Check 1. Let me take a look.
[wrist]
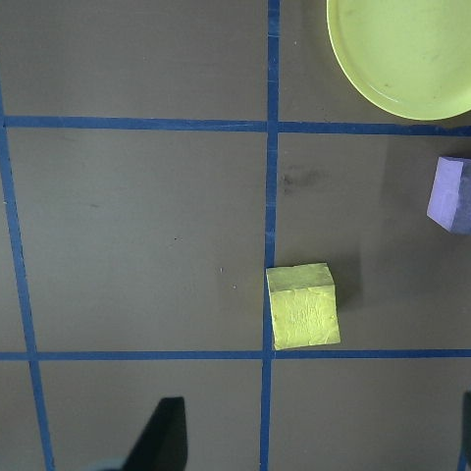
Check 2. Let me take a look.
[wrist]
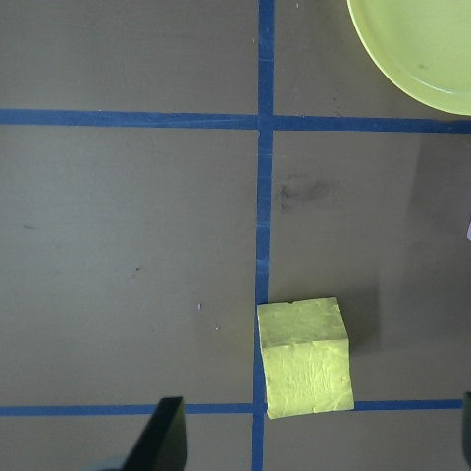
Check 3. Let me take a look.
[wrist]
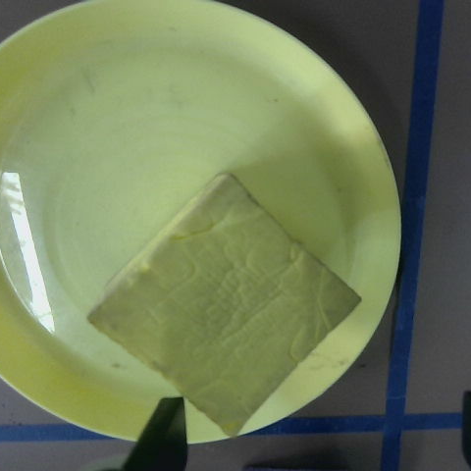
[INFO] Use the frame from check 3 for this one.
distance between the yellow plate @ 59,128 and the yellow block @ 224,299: 0.099 m
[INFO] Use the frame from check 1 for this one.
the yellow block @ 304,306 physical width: 0.058 m
